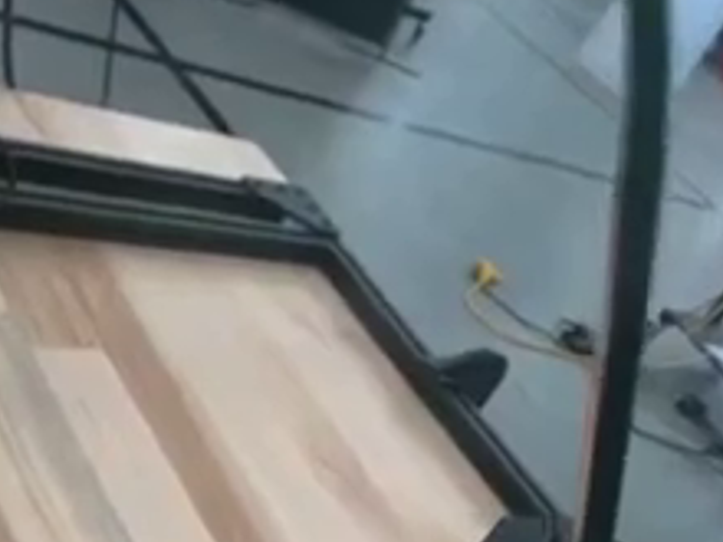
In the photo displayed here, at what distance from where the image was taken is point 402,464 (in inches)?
25.91

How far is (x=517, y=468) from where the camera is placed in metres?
0.694

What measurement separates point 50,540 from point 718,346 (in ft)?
11.377

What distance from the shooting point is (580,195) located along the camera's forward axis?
4453 mm

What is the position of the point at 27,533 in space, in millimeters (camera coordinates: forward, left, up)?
(465, 144, -115)

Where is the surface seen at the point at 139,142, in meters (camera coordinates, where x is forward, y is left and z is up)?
(0.844, 0.168, 0.096)

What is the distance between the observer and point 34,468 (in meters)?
0.502

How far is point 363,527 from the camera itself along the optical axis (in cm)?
58.4

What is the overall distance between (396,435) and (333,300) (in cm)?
14.6

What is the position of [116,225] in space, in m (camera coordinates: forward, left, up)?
(0.715, 0.158, 0.028)

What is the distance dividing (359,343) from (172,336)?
0.512 feet

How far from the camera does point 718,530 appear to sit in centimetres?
278.9

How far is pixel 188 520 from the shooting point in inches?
20.55

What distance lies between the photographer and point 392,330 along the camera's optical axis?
77.2 centimetres

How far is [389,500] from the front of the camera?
0.617 meters
